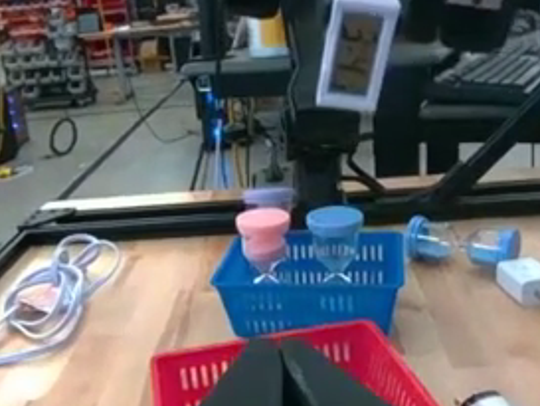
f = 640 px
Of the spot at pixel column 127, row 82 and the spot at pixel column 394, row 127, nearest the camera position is the spot at pixel column 394, row 127.
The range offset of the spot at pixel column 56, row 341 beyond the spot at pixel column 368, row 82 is 6.6 inches.
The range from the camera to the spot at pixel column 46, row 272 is 25.2 inches.
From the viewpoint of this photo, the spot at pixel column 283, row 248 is 20.3 inches away.
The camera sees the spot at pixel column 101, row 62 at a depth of 201.7 inches.
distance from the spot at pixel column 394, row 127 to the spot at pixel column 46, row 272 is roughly 24.7 inches
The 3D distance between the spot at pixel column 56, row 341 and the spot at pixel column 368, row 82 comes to 13.8 inches.
